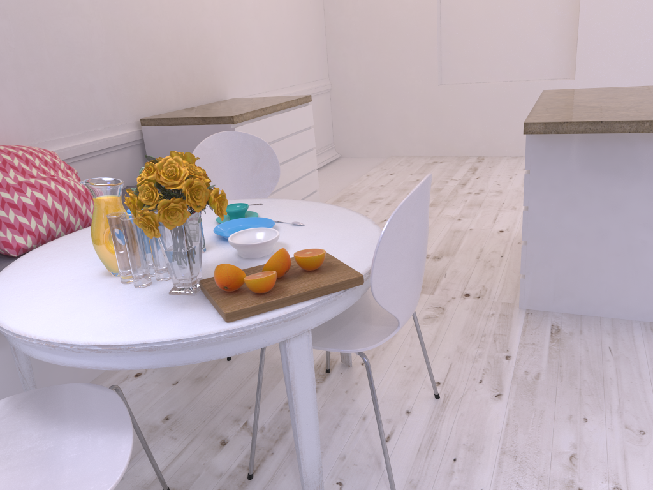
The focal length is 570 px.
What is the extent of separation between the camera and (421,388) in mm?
2014

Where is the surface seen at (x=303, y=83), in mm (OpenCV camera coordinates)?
(-223, -1549, 5420)

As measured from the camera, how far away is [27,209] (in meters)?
2.24

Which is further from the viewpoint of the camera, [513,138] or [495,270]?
[513,138]

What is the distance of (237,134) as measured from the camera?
2569mm

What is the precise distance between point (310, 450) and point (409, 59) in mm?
4837

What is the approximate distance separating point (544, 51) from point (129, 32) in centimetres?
372

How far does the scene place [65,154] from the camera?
292 cm

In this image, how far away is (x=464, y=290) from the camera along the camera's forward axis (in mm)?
2749

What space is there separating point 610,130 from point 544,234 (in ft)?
1.69

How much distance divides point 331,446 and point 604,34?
460cm

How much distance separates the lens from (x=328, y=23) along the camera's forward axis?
5.76 meters

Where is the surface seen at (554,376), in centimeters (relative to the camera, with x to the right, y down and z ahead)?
(81, 47, 202)

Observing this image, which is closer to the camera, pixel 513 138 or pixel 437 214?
pixel 437 214

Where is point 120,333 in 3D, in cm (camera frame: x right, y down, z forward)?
(-44, 19, 122)

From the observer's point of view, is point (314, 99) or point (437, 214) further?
point (314, 99)

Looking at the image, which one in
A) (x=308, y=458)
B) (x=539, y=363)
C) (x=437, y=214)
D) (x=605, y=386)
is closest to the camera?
(x=308, y=458)

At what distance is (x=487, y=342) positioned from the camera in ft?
7.47

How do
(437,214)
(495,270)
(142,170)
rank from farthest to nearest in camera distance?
1. (437,214)
2. (495,270)
3. (142,170)

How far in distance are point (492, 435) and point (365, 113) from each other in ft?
15.2

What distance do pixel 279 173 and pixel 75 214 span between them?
903 millimetres

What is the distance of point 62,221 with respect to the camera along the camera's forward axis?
2.35 metres

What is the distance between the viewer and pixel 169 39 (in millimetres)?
3626
